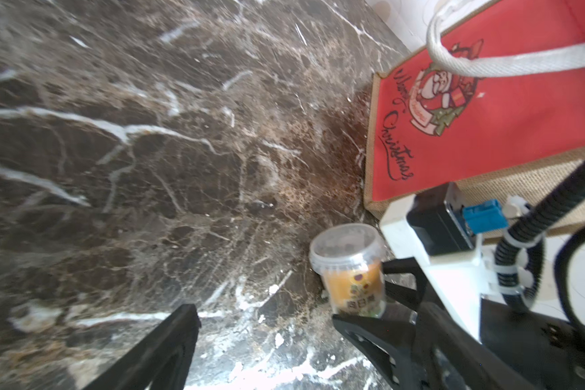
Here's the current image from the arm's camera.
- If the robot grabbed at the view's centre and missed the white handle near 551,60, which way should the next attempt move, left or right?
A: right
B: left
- A
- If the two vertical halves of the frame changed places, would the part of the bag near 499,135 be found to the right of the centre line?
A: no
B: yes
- A
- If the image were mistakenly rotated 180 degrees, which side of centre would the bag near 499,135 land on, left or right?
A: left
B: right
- A
